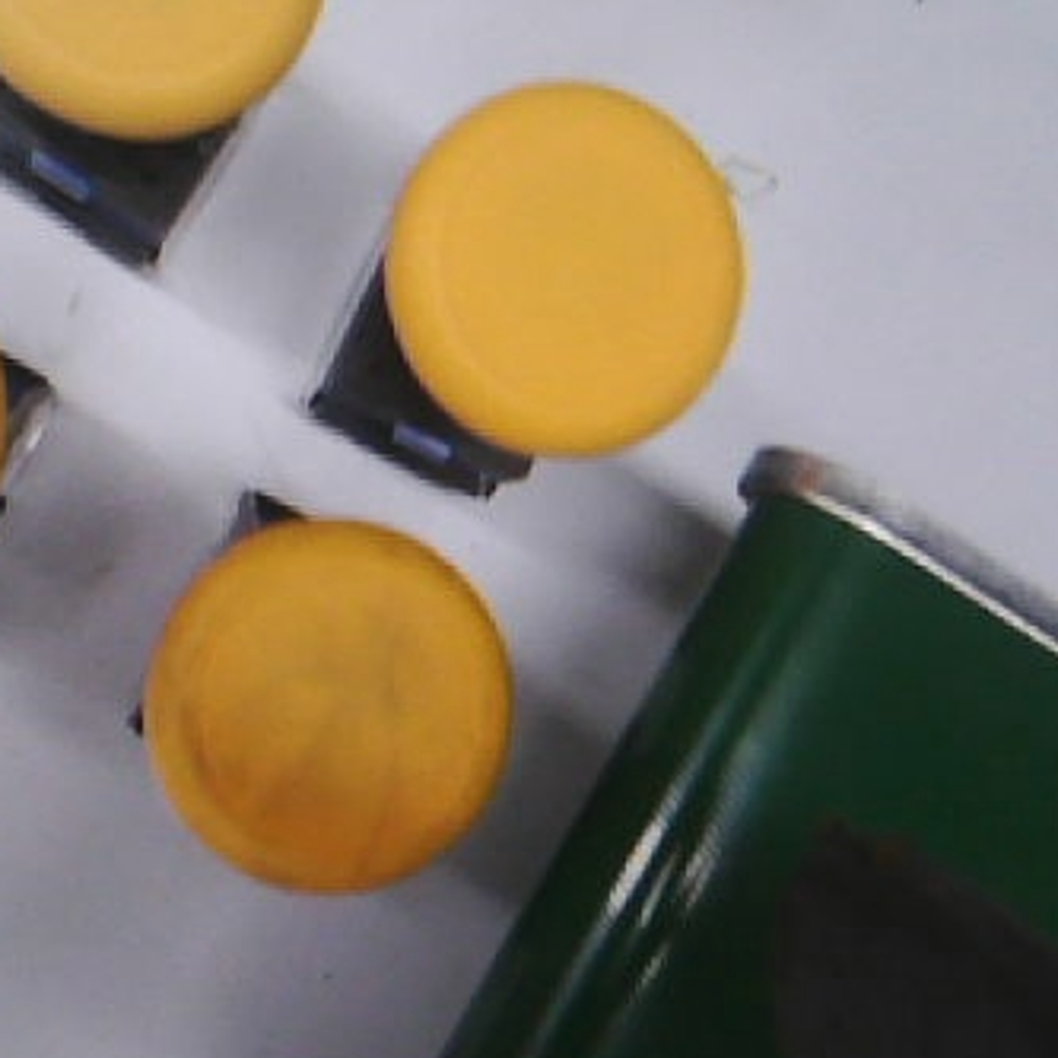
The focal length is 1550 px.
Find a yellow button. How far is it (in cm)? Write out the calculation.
Location: (563, 274)
Edge pixels: (563, 84), (563, 452)
Size in the image = 452 - 84 = 368 px
Physical size ≈ 3.8 cm
Depth = focal length * physical size / size in the image = 1550 * 3.8 / 368 = 16.0 cm
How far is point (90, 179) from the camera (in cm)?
19.4
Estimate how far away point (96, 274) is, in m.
0.228
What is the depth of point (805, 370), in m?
0.246
